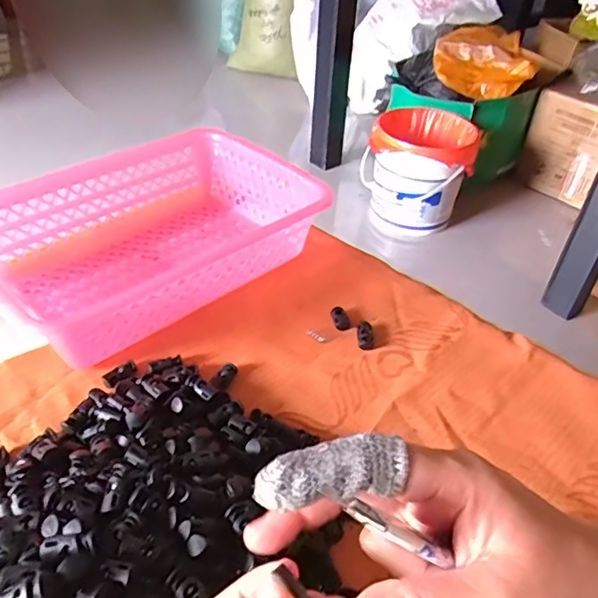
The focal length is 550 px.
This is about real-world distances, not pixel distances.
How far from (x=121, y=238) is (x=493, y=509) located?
48.0 cm

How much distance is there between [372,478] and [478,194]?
1.536 metres

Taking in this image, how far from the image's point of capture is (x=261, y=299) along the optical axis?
20.92 inches

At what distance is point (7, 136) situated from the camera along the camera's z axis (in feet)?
6.126

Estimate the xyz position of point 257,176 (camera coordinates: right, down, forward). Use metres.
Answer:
(-0.045, -0.133, 0.593)

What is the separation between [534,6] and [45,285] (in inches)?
80.31

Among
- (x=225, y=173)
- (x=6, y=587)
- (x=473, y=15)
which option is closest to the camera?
(x=6, y=587)

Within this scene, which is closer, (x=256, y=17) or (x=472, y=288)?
(x=472, y=288)

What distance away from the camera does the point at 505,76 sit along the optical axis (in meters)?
1.498

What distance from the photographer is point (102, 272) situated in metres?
0.538

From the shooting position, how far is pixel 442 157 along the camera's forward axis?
4.451 ft

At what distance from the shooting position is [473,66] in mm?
1497

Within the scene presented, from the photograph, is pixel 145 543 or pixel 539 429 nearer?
pixel 145 543

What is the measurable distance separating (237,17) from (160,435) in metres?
2.322

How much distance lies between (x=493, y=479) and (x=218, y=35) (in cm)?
258.5

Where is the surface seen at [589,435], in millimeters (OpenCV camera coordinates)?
(222, 105, 419)

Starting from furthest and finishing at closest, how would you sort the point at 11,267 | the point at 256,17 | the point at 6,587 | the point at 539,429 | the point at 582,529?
the point at 256,17 → the point at 11,267 → the point at 539,429 → the point at 6,587 → the point at 582,529

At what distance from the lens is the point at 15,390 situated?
0.425 meters

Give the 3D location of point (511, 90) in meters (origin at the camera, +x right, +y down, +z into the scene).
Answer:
(0.594, -0.584, 1.533)

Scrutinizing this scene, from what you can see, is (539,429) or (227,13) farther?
(227,13)

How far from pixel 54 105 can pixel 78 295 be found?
169.6 cm

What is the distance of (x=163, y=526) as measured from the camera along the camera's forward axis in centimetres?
29.6

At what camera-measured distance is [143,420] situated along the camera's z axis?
0.367m
